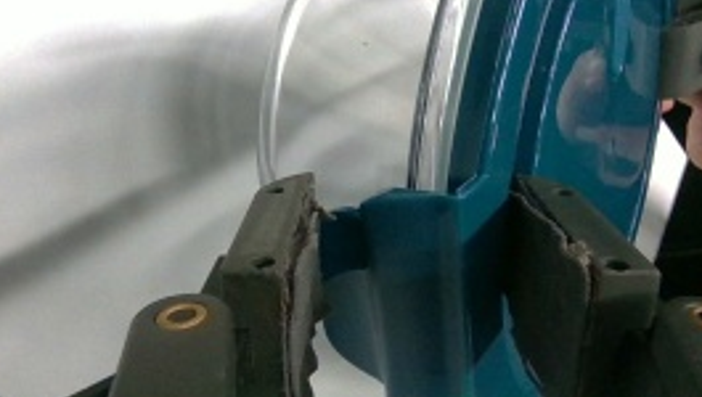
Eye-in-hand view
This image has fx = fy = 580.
Taking depth into account, the point at (75, 86) and the point at (584, 377) are 16 cm apart.
From the viewpoint of this photo, the point at (149, 197) is 17 cm away.
The segment joining the point at (433, 128) and the point at (321, 231) has a length of 3 cm.
Measured from the camera, the point at (433, 128) is 10 cm away.
